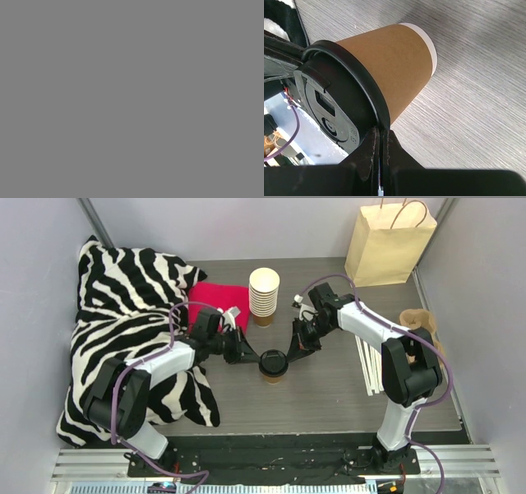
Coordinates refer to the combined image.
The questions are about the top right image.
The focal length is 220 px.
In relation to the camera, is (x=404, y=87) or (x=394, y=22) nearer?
(x=404, y=87)

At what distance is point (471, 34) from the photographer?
168mm

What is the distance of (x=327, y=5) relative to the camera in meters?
0.263

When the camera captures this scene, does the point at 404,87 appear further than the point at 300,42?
No

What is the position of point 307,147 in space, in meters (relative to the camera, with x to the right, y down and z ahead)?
(-0.309, 0.175, 0.750)

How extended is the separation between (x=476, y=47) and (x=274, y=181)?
0.168 m

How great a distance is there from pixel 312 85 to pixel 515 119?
15.9cm

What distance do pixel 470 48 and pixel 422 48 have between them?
0.037m

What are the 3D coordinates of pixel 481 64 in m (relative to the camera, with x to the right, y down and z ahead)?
(0.068, -0.026, 0.176)

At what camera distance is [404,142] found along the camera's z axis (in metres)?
0.313

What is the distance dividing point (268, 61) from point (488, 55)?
0.162 m

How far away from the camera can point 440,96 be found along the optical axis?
0.221 metres

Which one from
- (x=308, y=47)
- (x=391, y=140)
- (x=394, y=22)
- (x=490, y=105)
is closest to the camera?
(x=391, y=140)

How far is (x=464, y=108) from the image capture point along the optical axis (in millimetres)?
209

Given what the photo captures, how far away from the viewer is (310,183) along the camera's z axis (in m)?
0.032

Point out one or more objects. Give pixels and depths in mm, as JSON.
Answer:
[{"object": "cup", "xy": [392, 57], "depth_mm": 155}]

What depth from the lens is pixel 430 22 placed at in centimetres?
18.5

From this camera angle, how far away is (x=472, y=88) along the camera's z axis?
0.191 meters
